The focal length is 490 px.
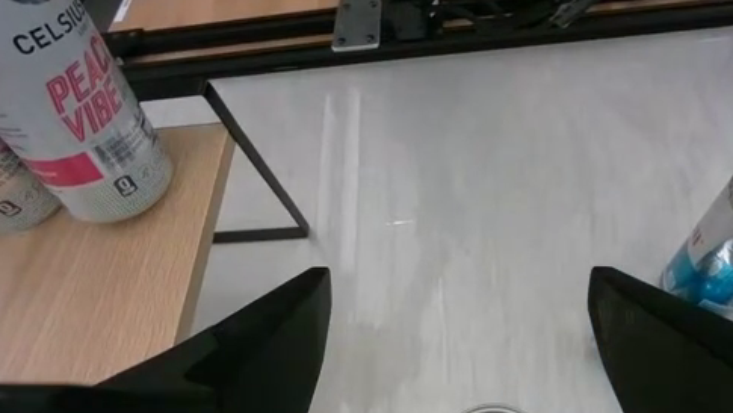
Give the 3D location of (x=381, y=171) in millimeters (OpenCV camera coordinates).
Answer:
(15, -31, 441)

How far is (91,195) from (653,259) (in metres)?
0.361

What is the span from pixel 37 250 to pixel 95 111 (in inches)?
3.94

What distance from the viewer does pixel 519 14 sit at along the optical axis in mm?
477

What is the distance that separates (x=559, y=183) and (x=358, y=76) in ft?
0.766

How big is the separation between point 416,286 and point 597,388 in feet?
0.475

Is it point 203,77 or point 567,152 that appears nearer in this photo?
point 567,152

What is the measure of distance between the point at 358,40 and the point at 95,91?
329 mm

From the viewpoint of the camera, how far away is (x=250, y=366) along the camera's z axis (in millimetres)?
68

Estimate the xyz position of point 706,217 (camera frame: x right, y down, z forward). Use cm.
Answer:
(19.5, 0.6, 26.3)

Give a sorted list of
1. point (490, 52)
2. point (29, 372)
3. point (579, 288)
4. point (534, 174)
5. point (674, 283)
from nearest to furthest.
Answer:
point (29, 372) → point (674, 283) → point (579, 288) → point (534, 174) → point (490, 52)

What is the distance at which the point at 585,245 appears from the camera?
0.364m

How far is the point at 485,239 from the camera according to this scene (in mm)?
385

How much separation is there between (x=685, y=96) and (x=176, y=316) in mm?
440

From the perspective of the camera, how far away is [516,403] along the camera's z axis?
0.320 meters

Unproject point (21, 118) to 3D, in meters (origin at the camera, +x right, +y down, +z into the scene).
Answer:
(-0.137, -0.035, 0.207)

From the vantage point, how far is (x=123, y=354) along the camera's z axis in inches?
9.26

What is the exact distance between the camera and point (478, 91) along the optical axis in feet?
1.524

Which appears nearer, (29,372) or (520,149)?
(29,372)

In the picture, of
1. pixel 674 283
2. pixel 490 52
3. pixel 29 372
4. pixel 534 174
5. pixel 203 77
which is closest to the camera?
pixel 29 372

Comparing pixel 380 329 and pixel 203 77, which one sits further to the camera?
pixel 203 77

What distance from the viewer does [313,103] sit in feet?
1.644

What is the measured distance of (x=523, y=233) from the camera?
38.0 centimetres
